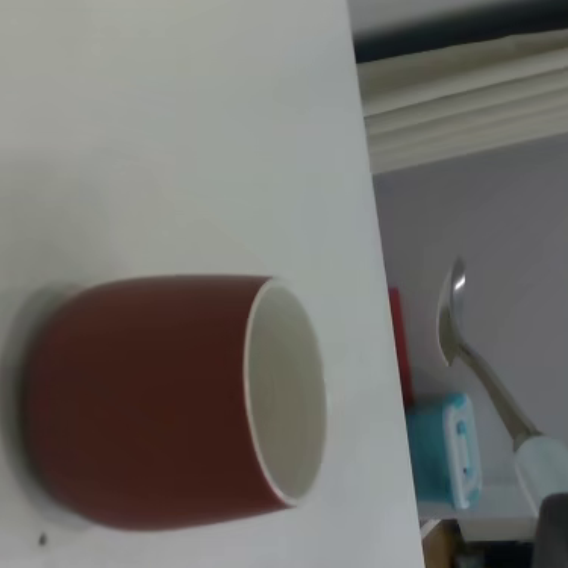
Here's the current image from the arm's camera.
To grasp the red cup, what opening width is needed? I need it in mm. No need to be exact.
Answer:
117 millimetres
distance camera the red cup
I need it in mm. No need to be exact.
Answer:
299 millimetres
